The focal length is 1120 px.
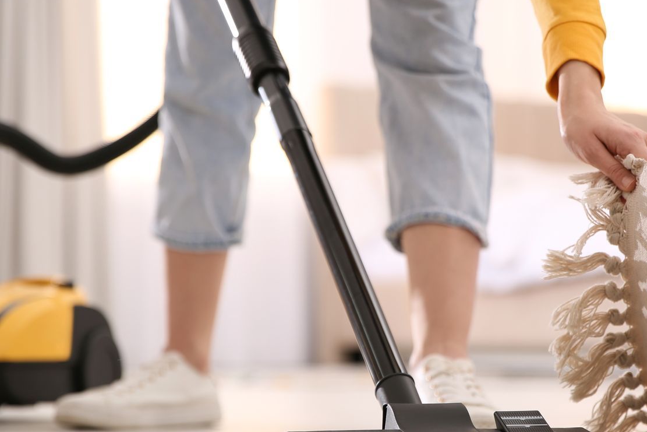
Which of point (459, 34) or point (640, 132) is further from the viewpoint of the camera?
point (459, 34)

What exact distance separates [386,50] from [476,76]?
98 mm

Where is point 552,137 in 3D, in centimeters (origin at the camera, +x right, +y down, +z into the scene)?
(95, -33, 460)

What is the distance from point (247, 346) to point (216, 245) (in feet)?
9.22

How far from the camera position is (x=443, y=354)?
1.04 m

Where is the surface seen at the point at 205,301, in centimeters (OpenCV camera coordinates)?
(-14, 10, 130)

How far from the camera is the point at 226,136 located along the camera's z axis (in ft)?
4.30

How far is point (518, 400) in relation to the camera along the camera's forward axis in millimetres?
1759

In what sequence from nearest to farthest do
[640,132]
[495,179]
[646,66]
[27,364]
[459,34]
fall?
[640,132] < [459,34] < [27,364] < [495,179] < [646,66]

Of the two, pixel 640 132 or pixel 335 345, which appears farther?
pixel 335 345

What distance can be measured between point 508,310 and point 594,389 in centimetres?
210

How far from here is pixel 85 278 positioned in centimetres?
389

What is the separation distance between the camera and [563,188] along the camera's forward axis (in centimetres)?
333

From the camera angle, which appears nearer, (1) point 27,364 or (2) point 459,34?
(2) point 459,34

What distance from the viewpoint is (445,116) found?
3.68ft

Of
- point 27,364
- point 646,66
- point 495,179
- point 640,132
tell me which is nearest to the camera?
point 640,132

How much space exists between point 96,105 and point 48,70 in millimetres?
197

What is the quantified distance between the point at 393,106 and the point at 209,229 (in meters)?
0.28

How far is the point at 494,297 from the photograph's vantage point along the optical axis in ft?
9.65

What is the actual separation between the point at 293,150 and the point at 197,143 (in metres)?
0.42

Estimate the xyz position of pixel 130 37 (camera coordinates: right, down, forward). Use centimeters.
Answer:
(-69, -64, 405)

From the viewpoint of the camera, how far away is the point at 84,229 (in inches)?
154

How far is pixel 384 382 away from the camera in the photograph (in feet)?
2.53
